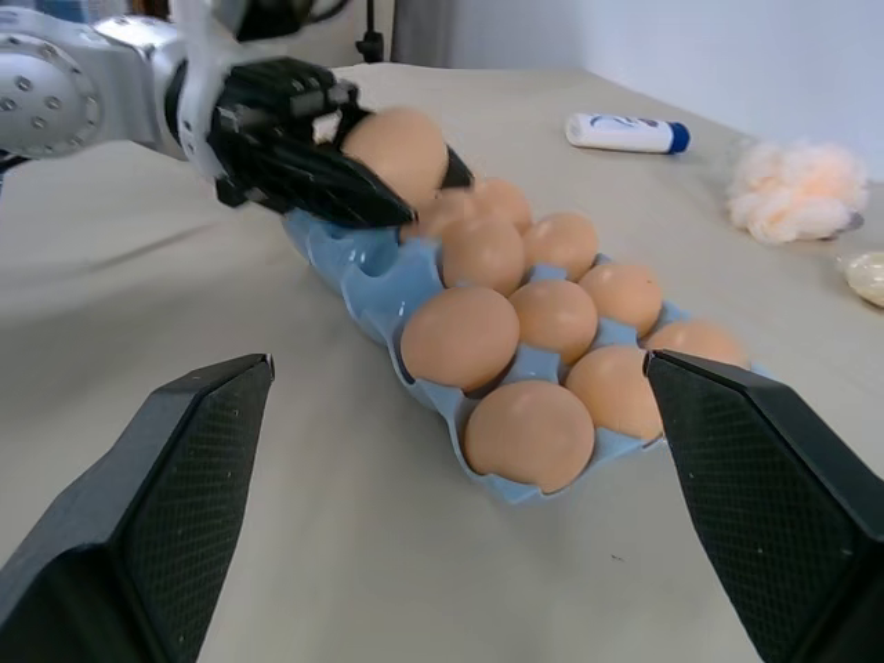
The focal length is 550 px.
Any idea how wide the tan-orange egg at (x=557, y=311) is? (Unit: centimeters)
The real-world width of the tan-orange egg at (x=557, y=311) is close to 3.8 centimeters.

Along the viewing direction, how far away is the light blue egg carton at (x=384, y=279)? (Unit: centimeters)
From where the picture was taken, the light blue egg carton at (x=384, y=279) is about 23.6 centimeters away.

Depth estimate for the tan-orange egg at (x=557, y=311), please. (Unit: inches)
The camera is separated from the tan-orange egg at (x=557, y=311) by 9.0 inches.

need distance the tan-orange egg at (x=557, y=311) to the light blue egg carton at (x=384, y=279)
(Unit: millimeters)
The vector from the tan-orange egg at (x=557, y=311) to the light blue egg carton at (x=384, y=279) has a length of 75 millimeters.

